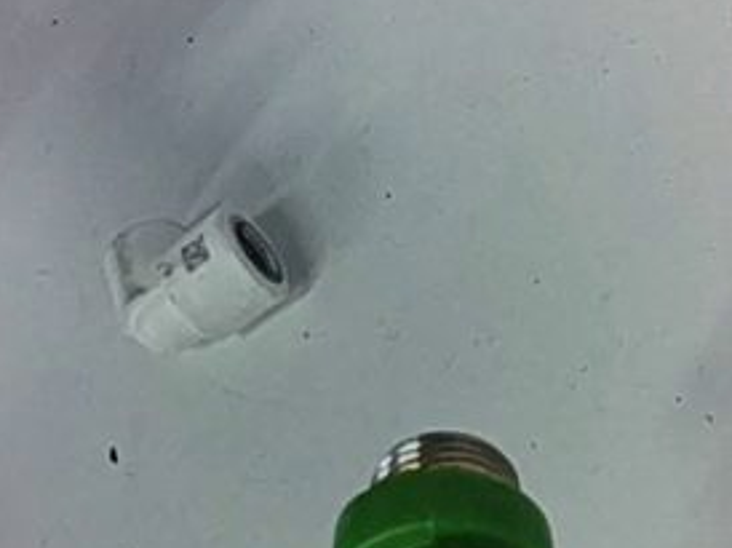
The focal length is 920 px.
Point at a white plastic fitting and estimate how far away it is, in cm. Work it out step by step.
Location: (201, 284)
Opposite edges: (186, 228), (214, 339)
Size in pixels = √((214 − 186)² + (339 − 228)²) = 114 px
Physical size ≈ 3.8 cm
Depth = focal length × physical size ÷ size in pixels = 920 × 3.8 ÷ 114 = 30.7 cm
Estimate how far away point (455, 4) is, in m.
0.325
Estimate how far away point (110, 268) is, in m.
0.313
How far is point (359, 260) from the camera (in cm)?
30.8
